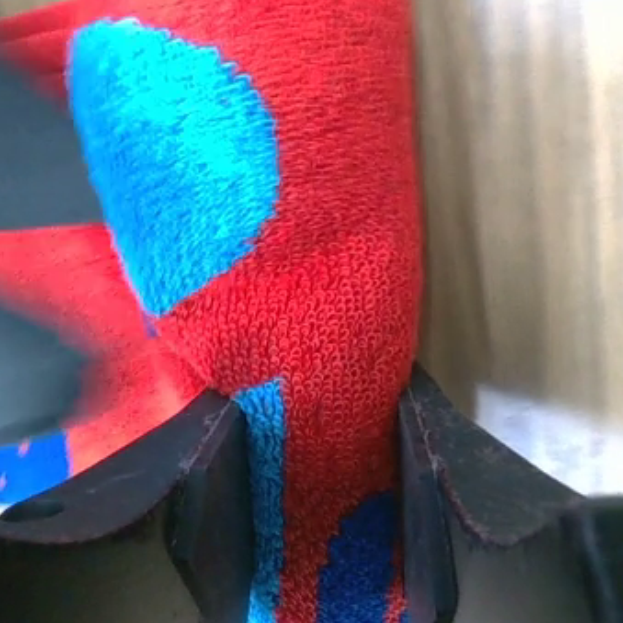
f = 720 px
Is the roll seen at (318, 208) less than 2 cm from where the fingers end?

no

